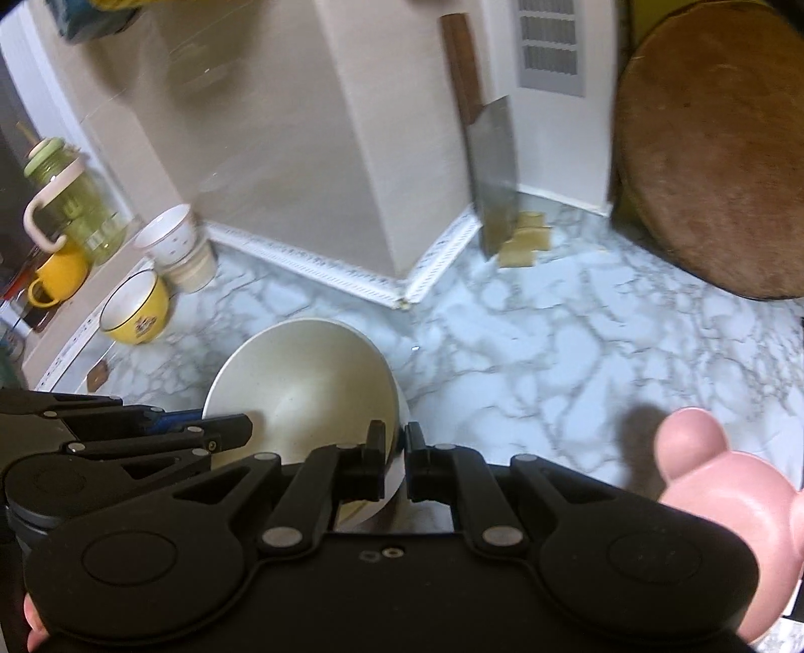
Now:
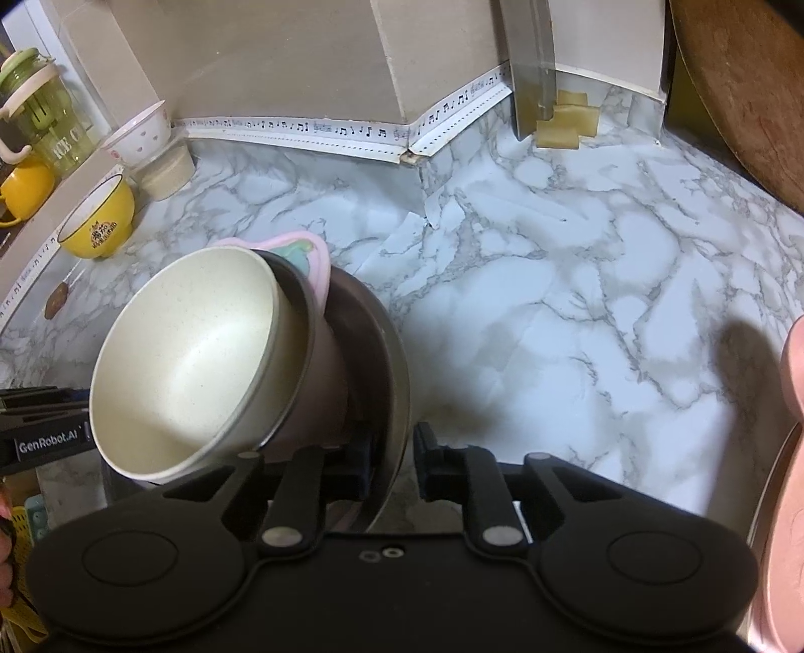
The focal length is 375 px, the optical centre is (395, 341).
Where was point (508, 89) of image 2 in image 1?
[478, 223]
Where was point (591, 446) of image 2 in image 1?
hidden
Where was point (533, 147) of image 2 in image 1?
[497, 268]
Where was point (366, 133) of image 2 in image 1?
[370, 279]
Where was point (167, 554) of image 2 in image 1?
on the gripper
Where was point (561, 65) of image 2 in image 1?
[523, 185]
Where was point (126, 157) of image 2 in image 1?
[159, 257]
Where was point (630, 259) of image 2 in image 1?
[560, 367]
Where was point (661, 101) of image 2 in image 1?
[604, 215]
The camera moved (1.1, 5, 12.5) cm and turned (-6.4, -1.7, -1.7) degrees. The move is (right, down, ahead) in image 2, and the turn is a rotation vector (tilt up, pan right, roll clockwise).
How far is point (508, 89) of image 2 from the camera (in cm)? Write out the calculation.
In image 1: (478, 223)
Lens distortion: too large to triangulate
Depth ≈ 27.9 cm
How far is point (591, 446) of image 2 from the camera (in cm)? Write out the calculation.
In image 1: hidden, so can't triangulate
Depth ≈ 17.1 cm
